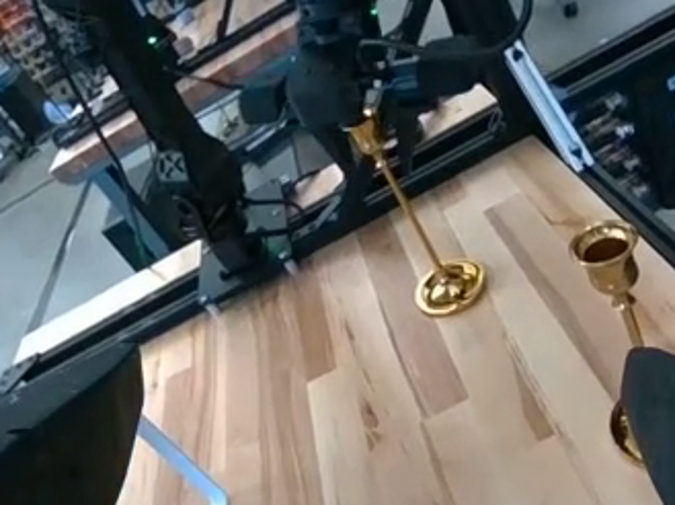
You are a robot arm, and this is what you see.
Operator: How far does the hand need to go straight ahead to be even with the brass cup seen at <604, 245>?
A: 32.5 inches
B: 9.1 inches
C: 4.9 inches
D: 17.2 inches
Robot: B
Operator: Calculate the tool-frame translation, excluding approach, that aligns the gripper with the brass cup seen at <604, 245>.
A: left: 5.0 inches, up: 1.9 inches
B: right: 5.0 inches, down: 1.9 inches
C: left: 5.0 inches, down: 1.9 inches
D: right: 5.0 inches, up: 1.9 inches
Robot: B
